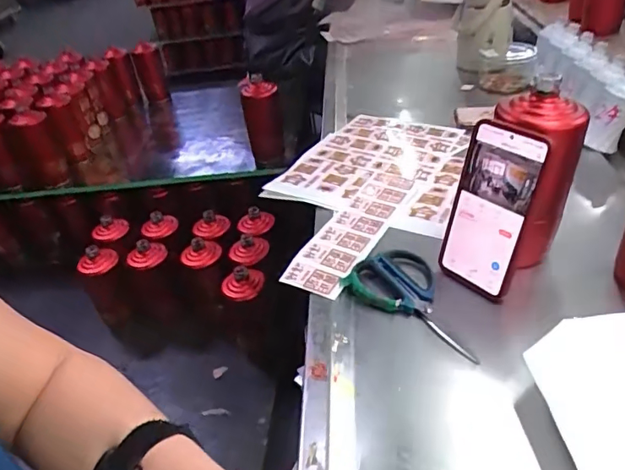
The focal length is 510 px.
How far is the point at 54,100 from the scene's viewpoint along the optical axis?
1246 mm

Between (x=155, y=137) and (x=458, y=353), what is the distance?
128.9 centimetres

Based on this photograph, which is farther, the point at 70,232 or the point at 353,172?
the point at 70,232

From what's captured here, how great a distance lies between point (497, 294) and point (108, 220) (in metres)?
0.860

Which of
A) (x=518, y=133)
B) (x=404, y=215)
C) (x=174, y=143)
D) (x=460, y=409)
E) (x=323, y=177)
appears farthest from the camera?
(x=174, y=143)

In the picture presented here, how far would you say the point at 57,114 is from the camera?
1256mm

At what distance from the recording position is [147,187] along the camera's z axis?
4.005ft

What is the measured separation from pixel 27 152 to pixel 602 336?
4.226 feet

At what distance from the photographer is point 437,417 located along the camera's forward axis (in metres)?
0.398

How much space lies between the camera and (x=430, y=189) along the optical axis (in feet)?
2.328

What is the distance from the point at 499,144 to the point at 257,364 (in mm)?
627

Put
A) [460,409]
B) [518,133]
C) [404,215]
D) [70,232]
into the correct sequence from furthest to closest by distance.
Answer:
[70,232], [404,215], [518,133], [460,409]

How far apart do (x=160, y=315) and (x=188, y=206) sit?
0.300 metres

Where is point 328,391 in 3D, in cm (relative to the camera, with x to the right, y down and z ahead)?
(1.4, 13.5, 43.8)

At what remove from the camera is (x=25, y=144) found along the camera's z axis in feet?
4.075

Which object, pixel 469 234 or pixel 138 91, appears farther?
pixel 138 91

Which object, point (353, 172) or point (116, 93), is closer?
point (353, 172)

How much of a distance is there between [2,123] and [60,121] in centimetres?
12.6

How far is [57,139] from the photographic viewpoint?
4.142ft

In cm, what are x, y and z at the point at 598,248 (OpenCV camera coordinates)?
(50.0, 2.3, 89.1)

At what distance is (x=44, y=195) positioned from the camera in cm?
129.1

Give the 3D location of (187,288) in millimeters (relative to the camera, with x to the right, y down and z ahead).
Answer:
(-258, 110, 1048)

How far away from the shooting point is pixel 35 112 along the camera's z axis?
118.6cm
